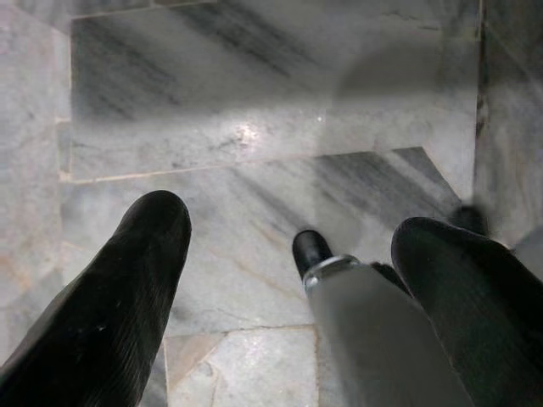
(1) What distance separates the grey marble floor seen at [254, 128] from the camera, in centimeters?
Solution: 63.9 centimeters.
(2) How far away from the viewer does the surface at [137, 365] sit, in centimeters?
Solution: 6.8 centimeters.
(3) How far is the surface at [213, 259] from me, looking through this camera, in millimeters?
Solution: 650 millimeters.
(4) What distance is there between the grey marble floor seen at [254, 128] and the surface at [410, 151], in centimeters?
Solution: 28.8 centimeters.
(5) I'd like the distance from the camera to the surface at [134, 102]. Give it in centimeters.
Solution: 64.8 centimeters.
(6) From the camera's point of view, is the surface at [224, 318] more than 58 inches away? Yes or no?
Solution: No.
